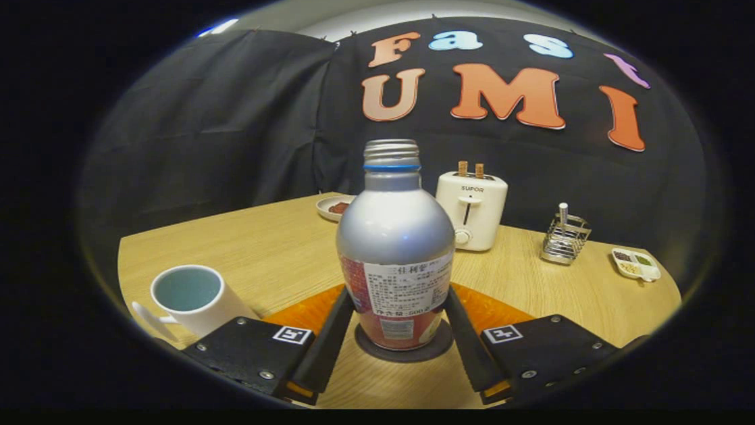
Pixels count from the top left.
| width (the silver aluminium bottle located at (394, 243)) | 5.9 centimeters |
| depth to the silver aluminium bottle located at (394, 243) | 9.6 centimeters |
